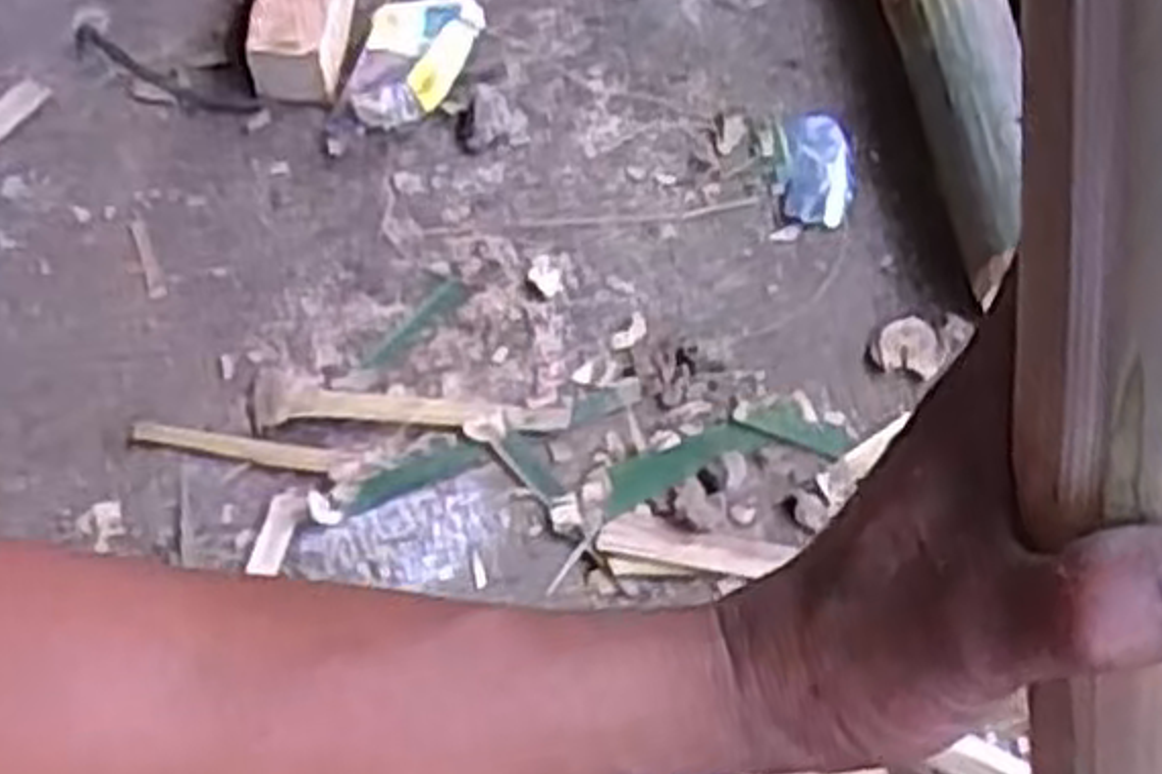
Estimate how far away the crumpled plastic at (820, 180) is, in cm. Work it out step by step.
Opposite edges: (815, 113), (815, 230)
Real size ≈ 6.9 cm
Size in pixels = 230 - 113 = 117 px
Focal length ≈ 1470 px
Depth = focal length * real size / size in pixels = 1470 * 6.9 / 117 = 86.7 cm
